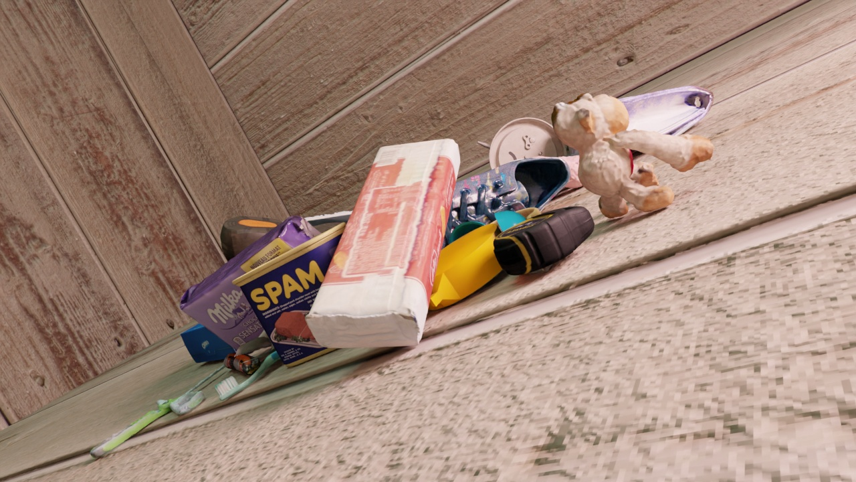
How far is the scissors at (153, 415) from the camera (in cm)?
66.0
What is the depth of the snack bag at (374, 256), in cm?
48.2
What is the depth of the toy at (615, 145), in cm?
45.0
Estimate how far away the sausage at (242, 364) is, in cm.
66.2
